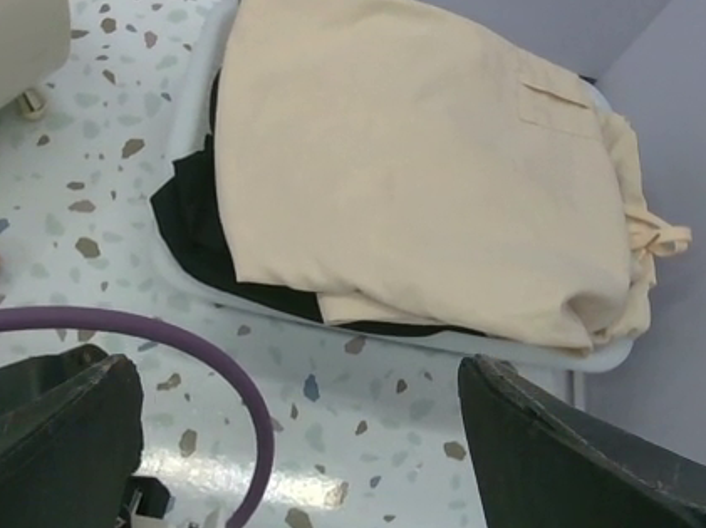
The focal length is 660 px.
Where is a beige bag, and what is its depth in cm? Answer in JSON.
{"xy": [415, 168], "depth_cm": 41.7}
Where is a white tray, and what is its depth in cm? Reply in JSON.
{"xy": [192, 118], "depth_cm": 47.1}
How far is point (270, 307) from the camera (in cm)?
41.5
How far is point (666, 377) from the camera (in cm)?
51.9
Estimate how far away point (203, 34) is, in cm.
50.5
